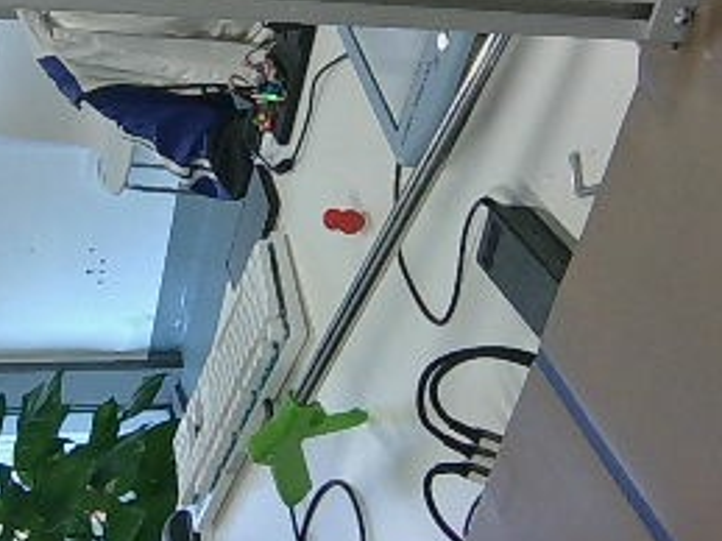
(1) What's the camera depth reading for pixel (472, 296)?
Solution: About 97.5 cm
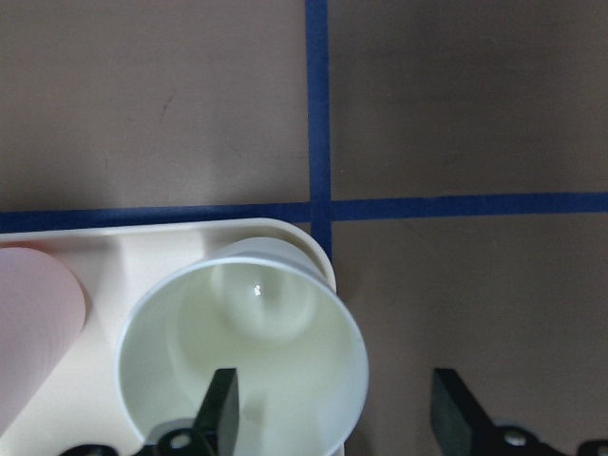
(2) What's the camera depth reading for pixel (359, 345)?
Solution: About 14.3 cm
